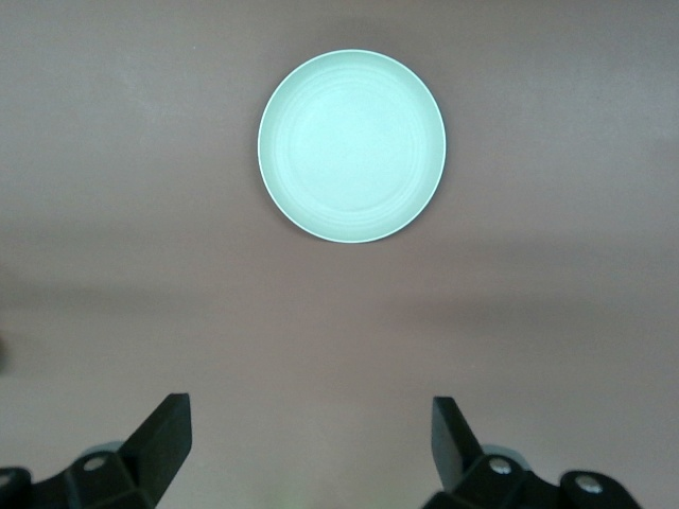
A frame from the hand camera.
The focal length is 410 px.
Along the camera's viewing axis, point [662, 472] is 62 cm out.
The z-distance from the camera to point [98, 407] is 61 cm.
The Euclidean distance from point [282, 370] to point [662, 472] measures 59 cm.
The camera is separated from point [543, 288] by 55 cm.
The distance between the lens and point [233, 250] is 55 cm.
